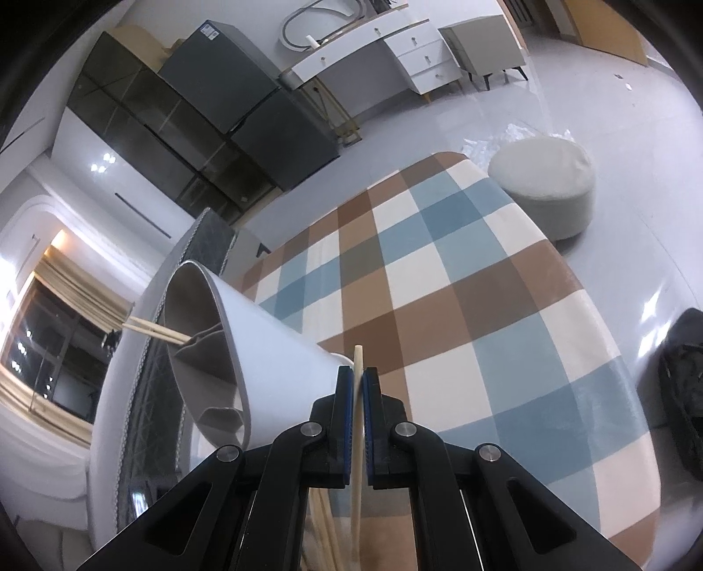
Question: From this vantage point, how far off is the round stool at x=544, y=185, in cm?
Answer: approx. 41.8 centimetres

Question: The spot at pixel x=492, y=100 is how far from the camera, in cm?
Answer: approx. 105.3 centimetres

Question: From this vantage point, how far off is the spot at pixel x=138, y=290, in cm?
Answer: approx. 229.0 centimetres

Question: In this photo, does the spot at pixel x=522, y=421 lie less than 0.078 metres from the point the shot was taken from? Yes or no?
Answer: no

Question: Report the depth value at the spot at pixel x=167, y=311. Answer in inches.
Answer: approx. 7.2 inches

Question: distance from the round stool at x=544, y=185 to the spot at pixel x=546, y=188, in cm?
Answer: approx. 1.2 centimetres

